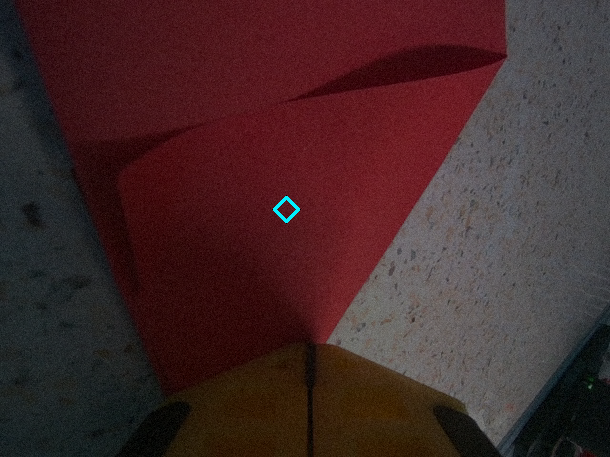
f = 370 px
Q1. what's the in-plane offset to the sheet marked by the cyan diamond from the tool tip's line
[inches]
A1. Move 0.2 in left and 1.7 in up to align with the sheet marked by the cyan diamond.

